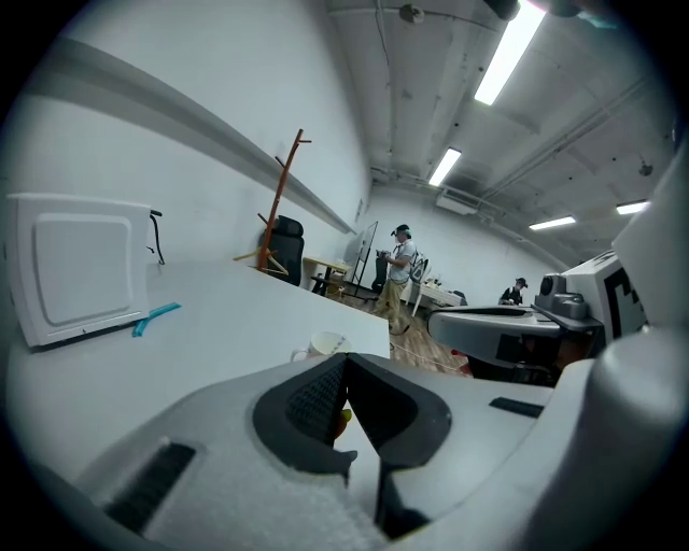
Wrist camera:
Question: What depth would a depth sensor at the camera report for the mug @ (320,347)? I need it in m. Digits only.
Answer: 0.27

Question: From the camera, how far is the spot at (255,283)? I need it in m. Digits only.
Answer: 0.69

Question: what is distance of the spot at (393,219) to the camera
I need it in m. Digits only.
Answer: 4.19

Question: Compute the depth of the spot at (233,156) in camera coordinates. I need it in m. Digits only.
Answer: 0.75

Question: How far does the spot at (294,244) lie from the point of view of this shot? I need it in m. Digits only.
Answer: 1.60

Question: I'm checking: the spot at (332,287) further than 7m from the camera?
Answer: no

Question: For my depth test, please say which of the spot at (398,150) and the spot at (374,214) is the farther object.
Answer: spot at (374,214)

